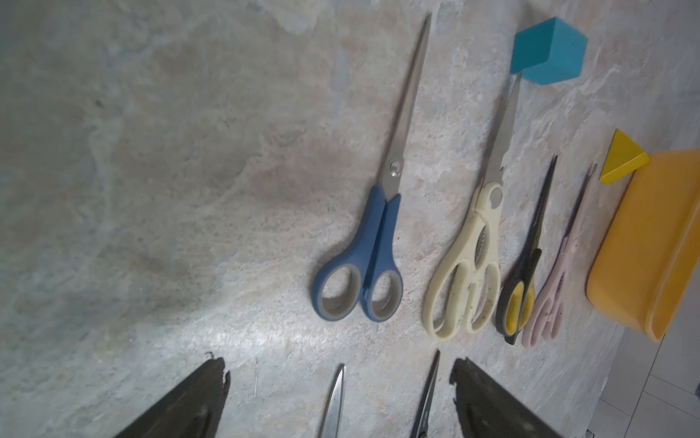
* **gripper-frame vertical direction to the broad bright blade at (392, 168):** up
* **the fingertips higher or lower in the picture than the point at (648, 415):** higher
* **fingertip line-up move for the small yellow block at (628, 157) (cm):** right by 33.2, then up by 3.0
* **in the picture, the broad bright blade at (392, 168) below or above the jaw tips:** above
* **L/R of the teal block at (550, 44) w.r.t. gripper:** right
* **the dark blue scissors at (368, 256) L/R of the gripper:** right
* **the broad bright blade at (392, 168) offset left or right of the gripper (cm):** right by 3.0
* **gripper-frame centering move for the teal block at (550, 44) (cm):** right by 13.7, then up by 11.6
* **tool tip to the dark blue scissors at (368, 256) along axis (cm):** 5.9
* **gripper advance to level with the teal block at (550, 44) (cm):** 13.1
